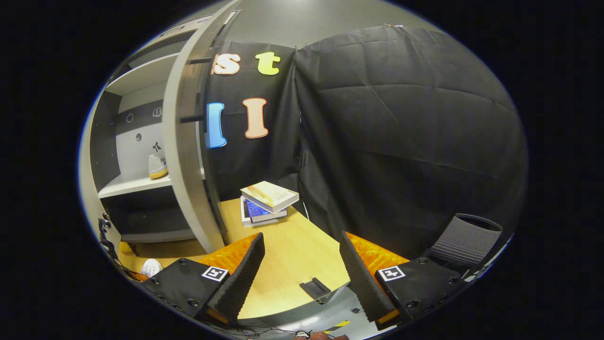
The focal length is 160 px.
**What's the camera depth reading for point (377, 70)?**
0.461 metres.

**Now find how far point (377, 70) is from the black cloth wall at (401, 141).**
0.390 metres.

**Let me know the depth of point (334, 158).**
0.835 metres.

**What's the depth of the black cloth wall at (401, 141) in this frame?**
0.513 metres.

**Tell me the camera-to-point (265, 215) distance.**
0.637 metres.

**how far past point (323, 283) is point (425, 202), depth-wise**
0.151 metres.

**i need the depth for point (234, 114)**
0.749 metres.

